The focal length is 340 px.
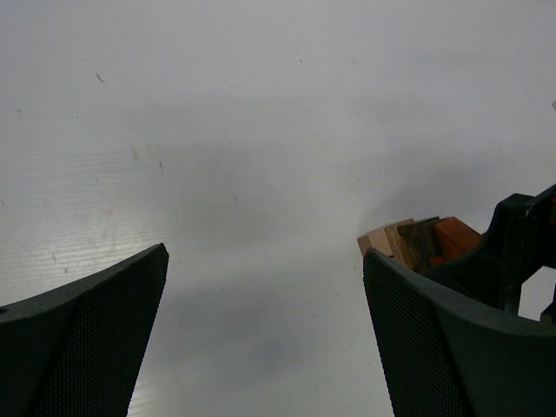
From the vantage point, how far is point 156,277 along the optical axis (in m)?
0.137

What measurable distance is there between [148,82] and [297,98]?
17.6cm

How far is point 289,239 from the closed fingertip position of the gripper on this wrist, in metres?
0.241

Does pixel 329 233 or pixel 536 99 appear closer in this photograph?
pixel 329 233

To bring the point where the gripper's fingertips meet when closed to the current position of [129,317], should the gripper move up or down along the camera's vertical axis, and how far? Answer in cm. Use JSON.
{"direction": "down", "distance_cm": 1.8}

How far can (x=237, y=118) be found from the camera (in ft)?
1.293

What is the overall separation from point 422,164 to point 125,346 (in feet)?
1.502

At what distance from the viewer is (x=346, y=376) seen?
0.382m

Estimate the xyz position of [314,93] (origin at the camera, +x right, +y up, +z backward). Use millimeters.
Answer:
(48, 151, -436)

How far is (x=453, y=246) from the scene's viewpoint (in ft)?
0.989

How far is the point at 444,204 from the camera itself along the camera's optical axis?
475mm

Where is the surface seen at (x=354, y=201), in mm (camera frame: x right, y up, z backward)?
(98, 12, -427)

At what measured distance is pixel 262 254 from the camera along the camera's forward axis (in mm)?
375

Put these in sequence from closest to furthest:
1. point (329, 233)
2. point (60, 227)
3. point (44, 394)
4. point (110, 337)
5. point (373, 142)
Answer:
point (44, 394)
point (110, 337)
point (60, 227)
point (329, 233)
point (373, 142)

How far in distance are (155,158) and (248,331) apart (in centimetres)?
20.5

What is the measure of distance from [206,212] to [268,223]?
2.74 inches

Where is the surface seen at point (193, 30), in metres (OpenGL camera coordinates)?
(-0.098, 0.211, -0.395)

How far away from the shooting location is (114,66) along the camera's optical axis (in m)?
0.358

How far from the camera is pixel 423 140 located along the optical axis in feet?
1.587

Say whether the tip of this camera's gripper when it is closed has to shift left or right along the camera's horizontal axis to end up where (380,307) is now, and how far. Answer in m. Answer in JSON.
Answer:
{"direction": "right", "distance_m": 0.043}

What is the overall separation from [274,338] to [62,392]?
0.993 feet

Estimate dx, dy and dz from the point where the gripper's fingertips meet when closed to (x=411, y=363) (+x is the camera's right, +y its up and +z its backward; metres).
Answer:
(0.044, -0.025, 0.055)

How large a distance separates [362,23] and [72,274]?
48.5 centimetres

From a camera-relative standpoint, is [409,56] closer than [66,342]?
No

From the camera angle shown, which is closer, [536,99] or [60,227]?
[60,227]

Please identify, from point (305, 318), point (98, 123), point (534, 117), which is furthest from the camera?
point (534, 117)

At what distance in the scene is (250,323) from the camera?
35.7cm
